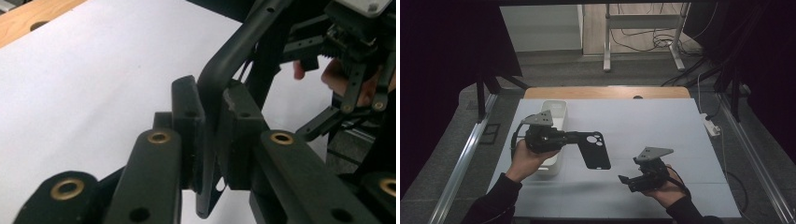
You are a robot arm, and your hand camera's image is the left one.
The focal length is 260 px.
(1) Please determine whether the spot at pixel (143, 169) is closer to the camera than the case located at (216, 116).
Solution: yes
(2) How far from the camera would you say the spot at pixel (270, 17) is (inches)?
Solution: 4.7 in
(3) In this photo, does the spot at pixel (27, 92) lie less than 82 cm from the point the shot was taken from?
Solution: yes
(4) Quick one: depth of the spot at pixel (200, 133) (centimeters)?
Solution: 8.8 cm
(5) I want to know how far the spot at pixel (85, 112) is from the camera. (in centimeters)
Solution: 34.1 cm
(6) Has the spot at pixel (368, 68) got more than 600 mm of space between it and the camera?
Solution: no
